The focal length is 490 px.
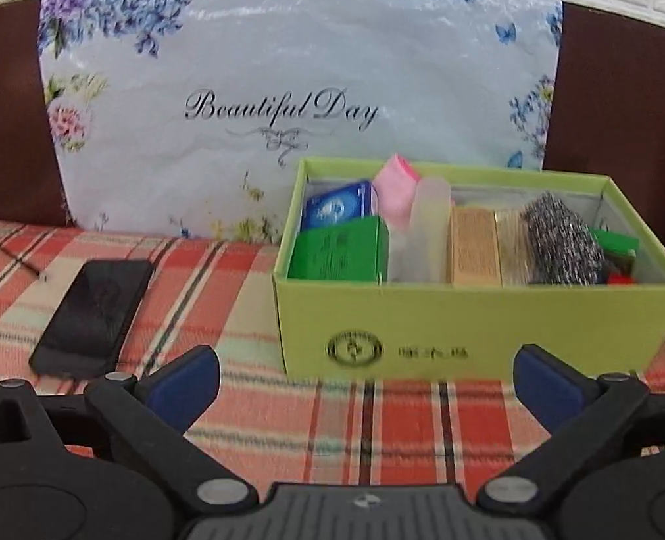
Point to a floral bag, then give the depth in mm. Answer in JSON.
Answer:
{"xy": [293, 100], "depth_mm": 398}

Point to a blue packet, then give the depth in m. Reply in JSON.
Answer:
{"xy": [336, 202], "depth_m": 0.374}

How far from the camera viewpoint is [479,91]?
379 millimetres

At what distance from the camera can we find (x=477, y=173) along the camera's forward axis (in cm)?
39.0

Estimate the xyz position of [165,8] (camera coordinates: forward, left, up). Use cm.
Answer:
(35.7, 14.7, 21.8)

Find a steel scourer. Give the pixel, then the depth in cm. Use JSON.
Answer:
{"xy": [562, 245], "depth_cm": 28.6}

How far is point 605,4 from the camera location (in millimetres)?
340

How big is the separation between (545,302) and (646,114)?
25.1 cm

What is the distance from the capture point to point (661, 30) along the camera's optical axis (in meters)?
0.327

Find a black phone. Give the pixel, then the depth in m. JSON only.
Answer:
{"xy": [92, 318], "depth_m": 0.354}

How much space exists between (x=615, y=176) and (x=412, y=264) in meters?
0.246

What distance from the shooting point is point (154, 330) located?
35.7 centimetres

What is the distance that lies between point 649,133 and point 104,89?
518 millimetres

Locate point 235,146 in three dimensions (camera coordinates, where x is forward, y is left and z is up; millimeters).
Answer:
(427, 89, 110)

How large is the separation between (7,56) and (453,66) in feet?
1.449

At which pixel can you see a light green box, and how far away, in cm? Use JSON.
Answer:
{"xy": [477, 323], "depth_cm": 28.6}

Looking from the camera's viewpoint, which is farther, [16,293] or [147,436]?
[16,293]

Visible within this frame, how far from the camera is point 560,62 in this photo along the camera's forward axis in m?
0.357

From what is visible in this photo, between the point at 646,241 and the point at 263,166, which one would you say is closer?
the point at 646,241

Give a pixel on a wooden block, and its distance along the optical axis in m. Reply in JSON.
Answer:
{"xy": [473, 245], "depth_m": 0.301}

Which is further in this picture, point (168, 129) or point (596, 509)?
point (168, 129)

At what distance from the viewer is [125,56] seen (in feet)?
1.251

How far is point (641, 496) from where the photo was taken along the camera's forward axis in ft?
0.173
